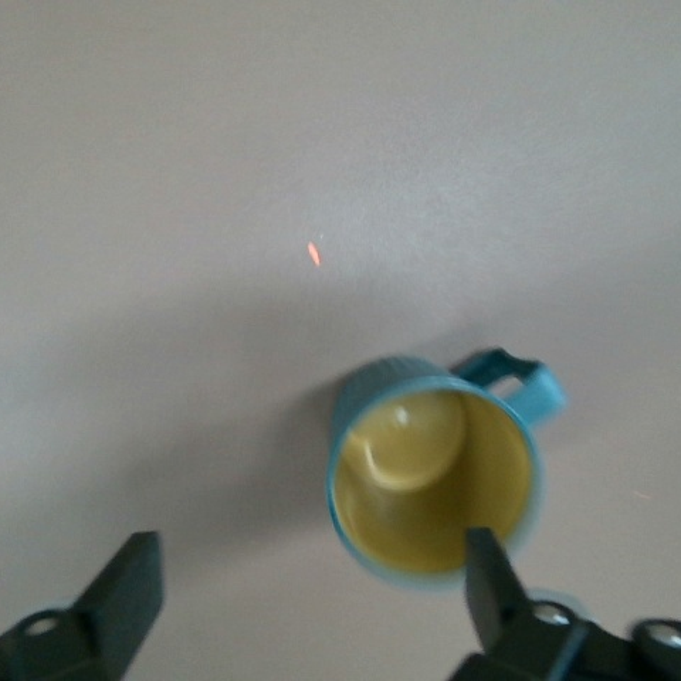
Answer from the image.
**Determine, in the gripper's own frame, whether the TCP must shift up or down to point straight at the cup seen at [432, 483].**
down

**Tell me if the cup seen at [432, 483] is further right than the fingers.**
Yes

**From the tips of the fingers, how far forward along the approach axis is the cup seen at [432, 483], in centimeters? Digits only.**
13.3

